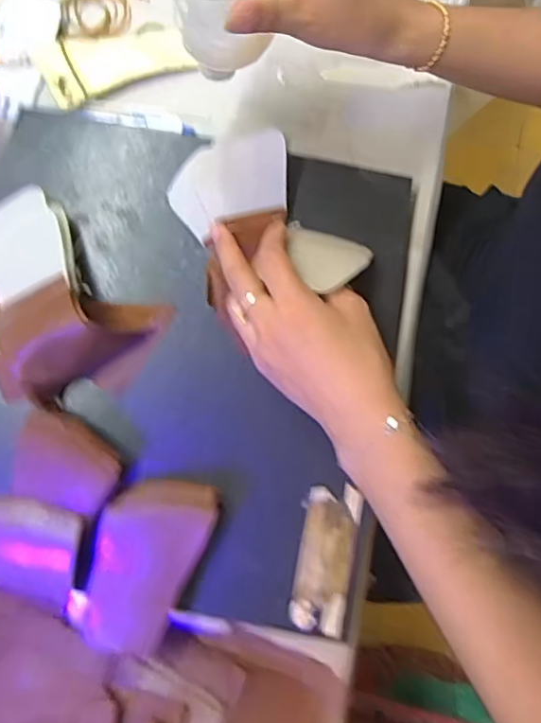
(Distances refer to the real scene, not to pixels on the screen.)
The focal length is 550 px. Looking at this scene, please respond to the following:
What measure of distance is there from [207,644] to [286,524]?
8.6 cm

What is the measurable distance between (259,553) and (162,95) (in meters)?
0.333

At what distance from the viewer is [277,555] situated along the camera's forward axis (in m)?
0.402

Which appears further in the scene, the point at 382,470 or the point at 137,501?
the point at 137,501

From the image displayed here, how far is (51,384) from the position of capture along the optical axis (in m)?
0.368

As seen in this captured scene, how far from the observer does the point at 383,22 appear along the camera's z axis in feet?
0.923

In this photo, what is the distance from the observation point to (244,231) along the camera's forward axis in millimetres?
380

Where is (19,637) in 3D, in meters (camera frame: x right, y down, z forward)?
(-0.148, 0.148, 0.411)

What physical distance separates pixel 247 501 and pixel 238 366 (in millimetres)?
82

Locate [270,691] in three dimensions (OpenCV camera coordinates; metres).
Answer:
(0.003, 0.181, 0.413)

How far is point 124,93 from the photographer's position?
405 millimetres

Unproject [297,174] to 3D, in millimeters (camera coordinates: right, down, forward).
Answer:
(21, -147, 398)

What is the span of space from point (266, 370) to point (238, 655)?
17.7 cm

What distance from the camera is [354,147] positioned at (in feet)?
1.378

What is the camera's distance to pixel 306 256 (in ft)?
1.189

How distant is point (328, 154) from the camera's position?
40.4 cm

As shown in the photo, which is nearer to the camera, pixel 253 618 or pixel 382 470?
pixel 382 470

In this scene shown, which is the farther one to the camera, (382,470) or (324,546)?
(324,546)

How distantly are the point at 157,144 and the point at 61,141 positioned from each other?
0.235 feet

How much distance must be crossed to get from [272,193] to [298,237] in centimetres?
3.6

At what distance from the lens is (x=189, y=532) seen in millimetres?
372
